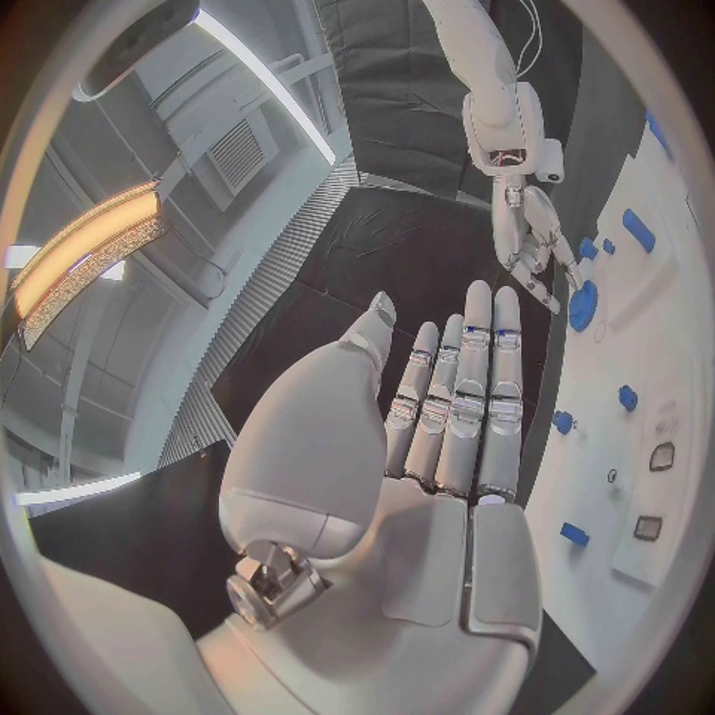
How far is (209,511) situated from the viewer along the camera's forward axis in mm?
578

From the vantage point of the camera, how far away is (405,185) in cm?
114.9

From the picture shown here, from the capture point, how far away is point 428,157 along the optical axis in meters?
0.92

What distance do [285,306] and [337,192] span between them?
0.87 m

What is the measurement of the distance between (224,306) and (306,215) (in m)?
0.85

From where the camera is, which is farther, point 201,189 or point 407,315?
point 201,189

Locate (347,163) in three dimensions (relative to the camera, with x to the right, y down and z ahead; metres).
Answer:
(-0.115, -1.414, 1.503)

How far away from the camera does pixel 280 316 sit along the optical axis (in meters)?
1.06

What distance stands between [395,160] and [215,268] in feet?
5.42

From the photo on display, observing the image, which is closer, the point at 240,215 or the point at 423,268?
the point at 423,268

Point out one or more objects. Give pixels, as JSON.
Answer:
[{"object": "gear", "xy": [581, 306]}]

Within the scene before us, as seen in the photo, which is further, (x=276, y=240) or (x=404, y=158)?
(x=276, y=240)

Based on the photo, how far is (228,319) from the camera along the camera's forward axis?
49.20 inches

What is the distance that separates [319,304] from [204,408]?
910 millimetres

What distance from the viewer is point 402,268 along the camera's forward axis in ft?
3.08

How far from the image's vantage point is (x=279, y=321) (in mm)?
1046

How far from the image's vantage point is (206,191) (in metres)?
1.34

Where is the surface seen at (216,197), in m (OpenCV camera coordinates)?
(-1.390, -1.246, 1.422)
